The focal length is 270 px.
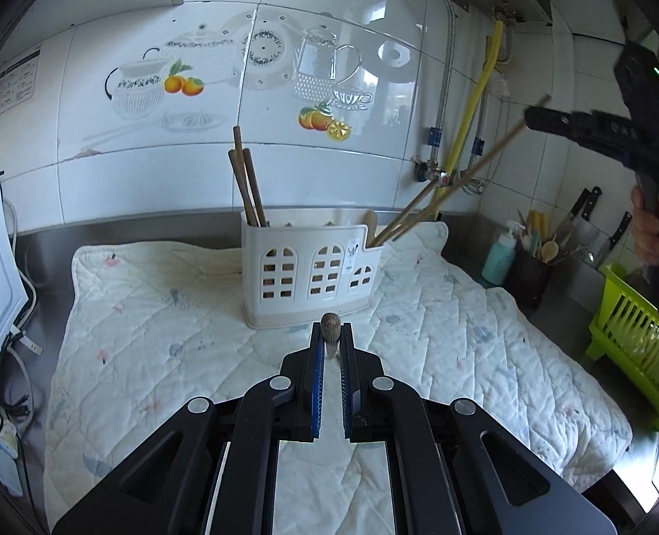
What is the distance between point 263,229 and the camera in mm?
275

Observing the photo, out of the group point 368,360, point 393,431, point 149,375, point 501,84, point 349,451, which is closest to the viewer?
point 393,431

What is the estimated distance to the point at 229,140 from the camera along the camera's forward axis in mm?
361

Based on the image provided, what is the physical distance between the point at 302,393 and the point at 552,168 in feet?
2.623

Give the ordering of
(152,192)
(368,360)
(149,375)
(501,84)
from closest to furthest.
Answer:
(368,360), (149,375), (152,192), (501,84)

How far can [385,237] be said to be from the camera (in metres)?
0.357

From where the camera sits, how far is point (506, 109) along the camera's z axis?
1.708ft

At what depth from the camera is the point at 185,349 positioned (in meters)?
0.279

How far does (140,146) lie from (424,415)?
45.5 centimetres

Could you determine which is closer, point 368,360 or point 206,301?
point 368,360

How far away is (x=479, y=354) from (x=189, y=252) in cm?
47.2

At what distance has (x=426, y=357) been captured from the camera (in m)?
0.329

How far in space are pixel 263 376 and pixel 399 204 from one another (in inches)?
17.79

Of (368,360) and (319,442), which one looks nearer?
(368,360)

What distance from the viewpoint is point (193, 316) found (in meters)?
0.332

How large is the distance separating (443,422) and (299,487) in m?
0.186

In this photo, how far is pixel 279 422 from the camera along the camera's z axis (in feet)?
0.207

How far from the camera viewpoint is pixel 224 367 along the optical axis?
0.886ft

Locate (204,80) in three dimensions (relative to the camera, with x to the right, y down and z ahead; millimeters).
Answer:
(-189, -279, 293)

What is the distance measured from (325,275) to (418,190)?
0.357 meters

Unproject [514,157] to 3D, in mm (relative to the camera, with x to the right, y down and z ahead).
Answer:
(496, -293, 541)

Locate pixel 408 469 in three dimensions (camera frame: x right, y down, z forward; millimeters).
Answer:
(17, 43, 43)

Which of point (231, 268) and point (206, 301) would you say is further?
point (231, 268)
